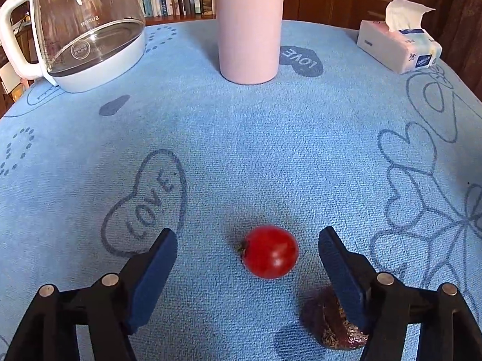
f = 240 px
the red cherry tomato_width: 1 inch.
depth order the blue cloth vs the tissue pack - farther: The tissue pack.
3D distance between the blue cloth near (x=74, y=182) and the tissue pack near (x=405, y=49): 15 inches.
